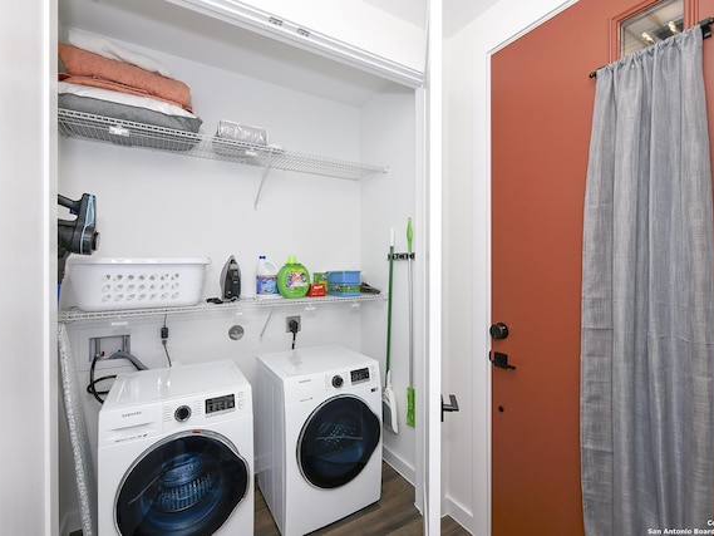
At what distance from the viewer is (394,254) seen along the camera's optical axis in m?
2.10

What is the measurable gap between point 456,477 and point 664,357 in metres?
1.23

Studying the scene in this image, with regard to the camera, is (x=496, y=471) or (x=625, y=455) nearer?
(x=625, y=455)

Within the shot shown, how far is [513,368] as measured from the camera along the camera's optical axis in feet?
4.69

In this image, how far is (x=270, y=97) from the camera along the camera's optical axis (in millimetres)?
2170

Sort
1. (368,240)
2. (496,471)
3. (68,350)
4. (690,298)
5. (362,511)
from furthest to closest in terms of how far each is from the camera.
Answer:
(368,240), (362,511), (496,471), (68,350), (690,298)

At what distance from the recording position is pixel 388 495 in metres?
1.91

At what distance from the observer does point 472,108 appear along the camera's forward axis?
1617 millimetres

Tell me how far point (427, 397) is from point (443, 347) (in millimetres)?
1082

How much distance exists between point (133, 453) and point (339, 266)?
158 centimetres

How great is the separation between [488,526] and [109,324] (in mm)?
2183

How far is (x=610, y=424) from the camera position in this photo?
3.59ft

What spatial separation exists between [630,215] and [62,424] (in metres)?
2.62

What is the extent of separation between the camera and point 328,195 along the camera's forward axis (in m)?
2.38

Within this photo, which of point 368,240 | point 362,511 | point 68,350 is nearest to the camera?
point 68,350

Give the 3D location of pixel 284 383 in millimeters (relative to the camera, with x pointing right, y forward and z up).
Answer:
(-360, 1576, -575)

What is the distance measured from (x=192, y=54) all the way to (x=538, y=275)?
2232 millimetres

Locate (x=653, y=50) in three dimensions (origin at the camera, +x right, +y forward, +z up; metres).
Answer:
(0.96, 1.00, 0.70)

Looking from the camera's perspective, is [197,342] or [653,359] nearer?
[653,359]

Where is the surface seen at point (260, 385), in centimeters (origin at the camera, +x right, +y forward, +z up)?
(-58, 192, -72)

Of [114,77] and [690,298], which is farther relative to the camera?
[114,77]

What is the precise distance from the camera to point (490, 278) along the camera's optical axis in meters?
1.54

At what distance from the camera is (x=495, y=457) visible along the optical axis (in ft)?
4.95
